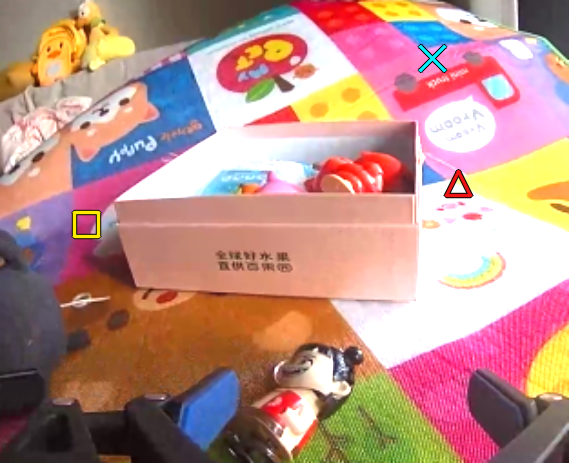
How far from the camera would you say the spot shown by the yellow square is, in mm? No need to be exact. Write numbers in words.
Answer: Four hundred thirty-seven millimetres.
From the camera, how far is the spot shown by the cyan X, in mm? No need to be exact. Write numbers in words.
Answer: Four hundred ninety-four millimetres.
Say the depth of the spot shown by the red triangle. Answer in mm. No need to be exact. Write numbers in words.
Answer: Four hundred one millimetres.
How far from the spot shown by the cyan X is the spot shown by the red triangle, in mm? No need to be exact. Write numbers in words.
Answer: Two hundred two millimetres.
